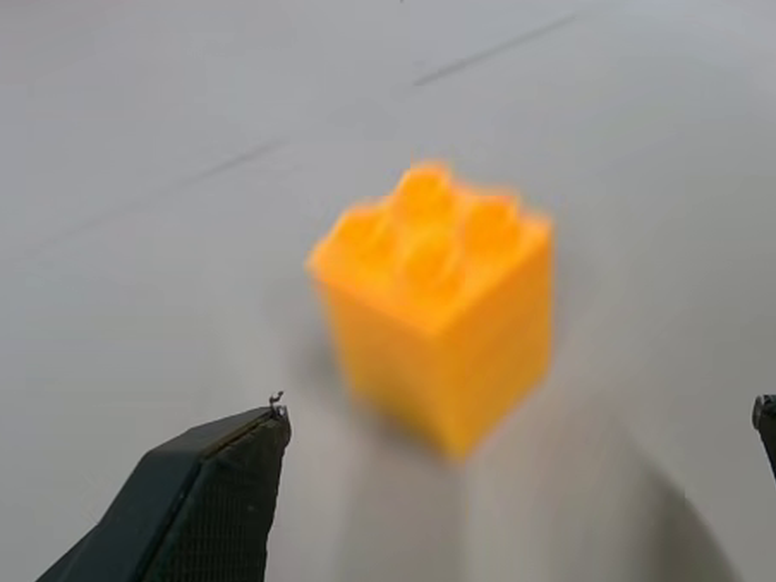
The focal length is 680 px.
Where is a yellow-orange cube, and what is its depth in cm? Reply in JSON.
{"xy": [435, 304], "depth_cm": 10.9}
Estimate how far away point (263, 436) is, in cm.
8.9
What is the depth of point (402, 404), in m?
0.128
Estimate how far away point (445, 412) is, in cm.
11.9
